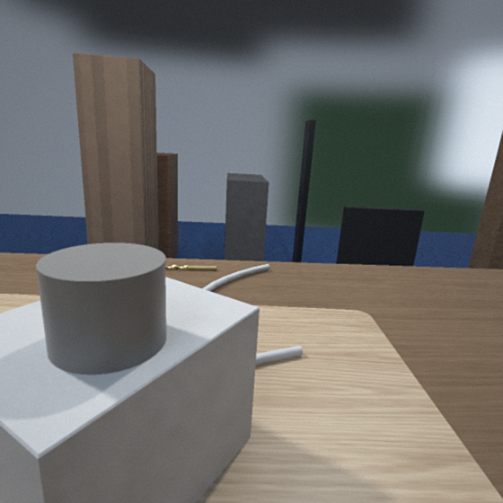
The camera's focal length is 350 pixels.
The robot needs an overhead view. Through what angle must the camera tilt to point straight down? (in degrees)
73 degrees.
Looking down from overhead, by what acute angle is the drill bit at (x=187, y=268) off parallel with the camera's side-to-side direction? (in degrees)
6 degrees.
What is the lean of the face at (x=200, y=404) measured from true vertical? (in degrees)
0 degrees.
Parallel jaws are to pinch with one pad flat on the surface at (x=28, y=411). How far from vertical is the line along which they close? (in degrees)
0 degrees.
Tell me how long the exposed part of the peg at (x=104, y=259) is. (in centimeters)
2.7 cm.
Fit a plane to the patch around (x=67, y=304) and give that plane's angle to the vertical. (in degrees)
0 degrees.
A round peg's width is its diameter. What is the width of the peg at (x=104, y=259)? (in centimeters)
3.5 cm.
